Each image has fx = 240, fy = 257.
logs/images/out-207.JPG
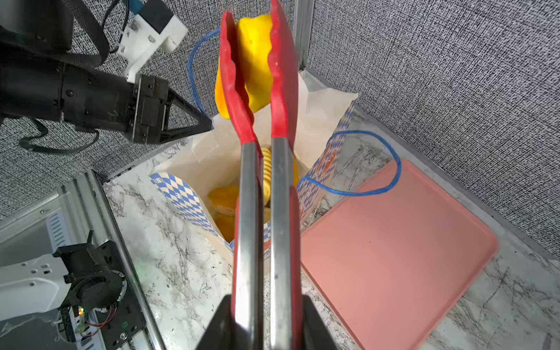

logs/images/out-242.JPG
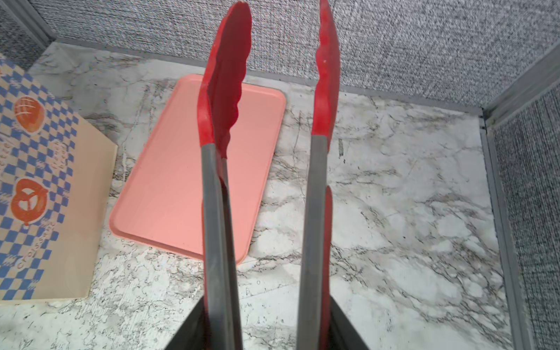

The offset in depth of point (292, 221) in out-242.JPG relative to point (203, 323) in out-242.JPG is 364 millimeters.
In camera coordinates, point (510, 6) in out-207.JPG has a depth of 416 millimeters.
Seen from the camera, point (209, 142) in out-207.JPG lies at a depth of 348 millimeters.
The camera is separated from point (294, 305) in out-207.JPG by 74 millimeters.
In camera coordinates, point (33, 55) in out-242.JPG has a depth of 609 millimeters.
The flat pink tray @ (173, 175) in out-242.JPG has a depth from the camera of 466 millimeters.
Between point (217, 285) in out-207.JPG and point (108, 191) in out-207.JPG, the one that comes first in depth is point (217, 285) in out-207.JPG.
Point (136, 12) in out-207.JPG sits 250 millimeters from the camera.
